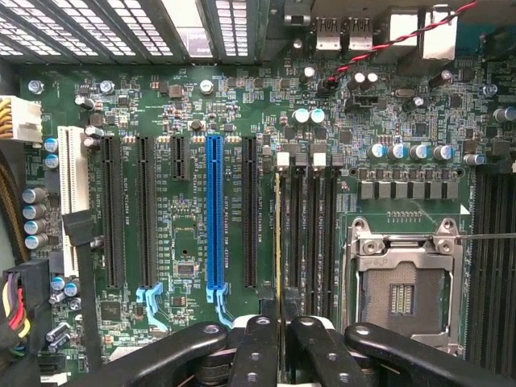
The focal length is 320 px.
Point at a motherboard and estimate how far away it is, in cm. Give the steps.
Location: (230, 183)
Opposite edges: (31, 222), (473, 204)
Apparent size = sqrt((473 - 31)^2 + (222 - 204)^2) = 442 px
Physical size: about 26.5 cm
Depth = focal length * physical size / apparent size = 320 * 26.5 / 442 = 19.2 cm
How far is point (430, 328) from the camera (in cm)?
19.7
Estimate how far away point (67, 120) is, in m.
0.19
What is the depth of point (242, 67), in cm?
18.6
